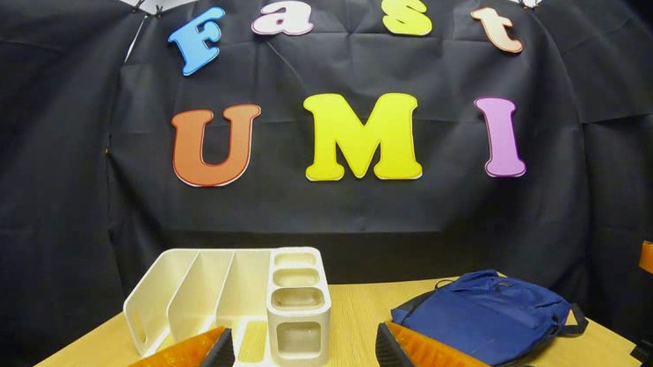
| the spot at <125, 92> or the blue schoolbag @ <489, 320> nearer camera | blue schoolbag @ <489, 320> |
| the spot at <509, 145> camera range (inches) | 29 |
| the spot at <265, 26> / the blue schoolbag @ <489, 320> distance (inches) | 45 |
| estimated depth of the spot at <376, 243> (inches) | 31 |
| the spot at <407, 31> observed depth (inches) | 32 |
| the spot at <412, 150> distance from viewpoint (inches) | 31 |
